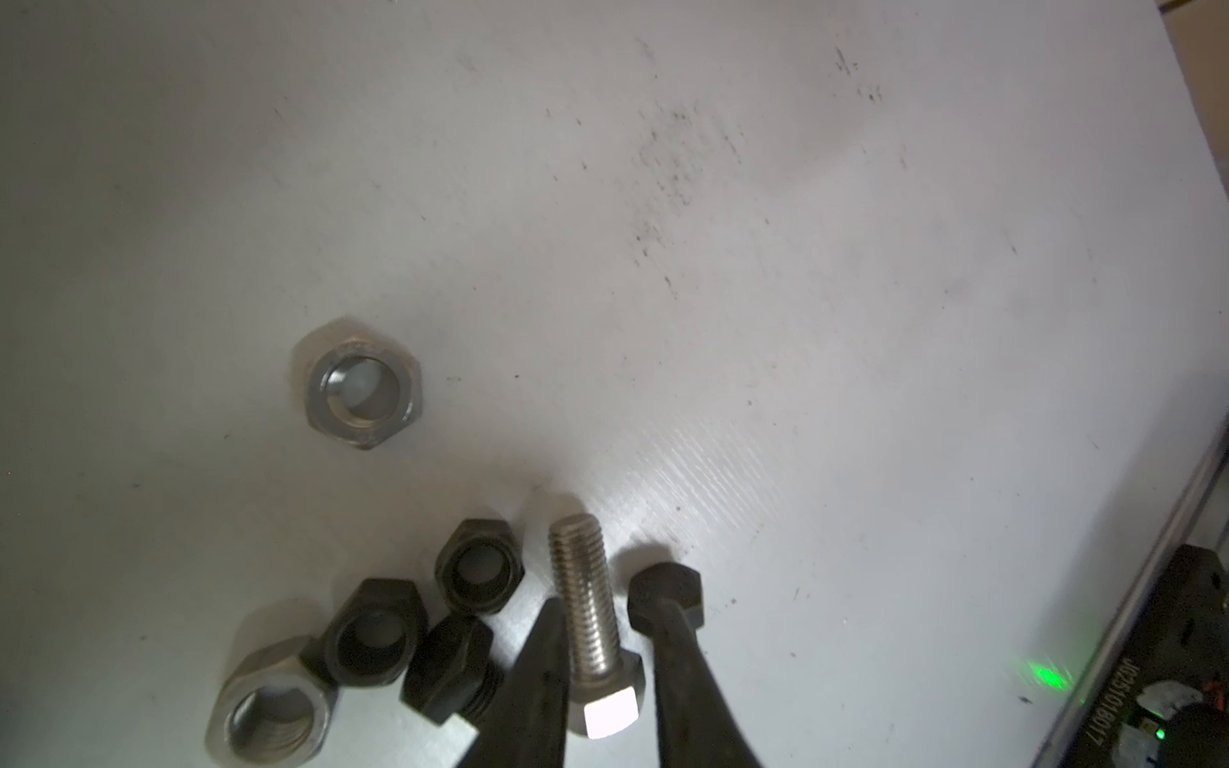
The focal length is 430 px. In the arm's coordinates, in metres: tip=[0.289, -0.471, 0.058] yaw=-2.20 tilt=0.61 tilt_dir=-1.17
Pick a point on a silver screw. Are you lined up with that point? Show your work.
Silver screw: at (587, 619)
Where the gripper would land if it went straight down: (587, 588)
Gap right in the image ≈ 0.000 m
Gap up in the image ≈ -0.007 m
Image right, in the arm's axes = (cos(yaw), sin(yaw)) = (cos(-2.20), sin(-2.20)) = (-0.589, -0.808)
Image up, in the arm's axes = (-sin(yaw), cos(yaw)) = (0.808, -0.589)
Move = gap right × image right + gap up × image up = 0.000 × (-0.589, -0.808) + (-0.007) × (0.808, -0.589) = (-0.006, 0.004) m
New position = tip + move = (0.289, -0.471) + (-0.006, 0.004) = (0.283, -0.467) m
Distance to move = √((-0.006)² + 0.004²) = 0.007 m
Lined up (within 0.02 m)? 0.007 < 0.02, so yes
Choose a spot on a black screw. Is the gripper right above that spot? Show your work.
Black screw: at (445, 674)
Where the gripper would land if it went straight down: (587, 588)
Gap right in the image ≈ -0.035 m
Gap up in the image ≈ -0.013 m
Image right, in the arm's axes = (cos(yaw), sin(yaw)) = (cos(-2.20), sin(-2.20)) = (-0.589, -0.808)
Image up, in the arm's axes = (-sin(yaw), cos(yaw)) = (0.808, -0.589)
Move = gap right × image right + gap up × image up = -0.035 × (-0.589, -0.808) + (-0.013) × (0.808, -0.589) = (0.010, 0.036) m
New position = tip + move = (0.289, -0.471) + (0.010, 0.036) = (0.299, -0.435) m
Distance to move = √(0.010² + 0.036²) = 0.037 m
Lined up (within 0.02 m)? 0.037 ≥ 0.02, so no
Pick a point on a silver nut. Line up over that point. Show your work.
Silver nut: at (361, 385)
Where the gripper would land if it went straight down: (587, 588)
Gap right in the image ≈ -0.055 m
Gap up in the image ≈ 0.050 m
Image right, in the arm's axes = (cos(yaw), sin(yaw)) = (cos(-2.20), sin(-2.20)) = (-0.589, -0.808)
Image up, in the arm's axes = (-sin(yaw), cos(yaw)) = (0.808, -0.589)
Move = gap right × image right + gap up × image up = -0.055 × (-0.589, -0.808) + 0.050 × (0.808, -0.589) = (0.073, 0.015) m
New position = tip + move = (0.289, -0.471) + (0.073, 0.015) = (0.362, -0.456) m
Distance to move = √(0.073² + 0.015²) = 0.075 m
Lined up before moving (within 0.02 m)? 0.075 ≥ 0.02, so no
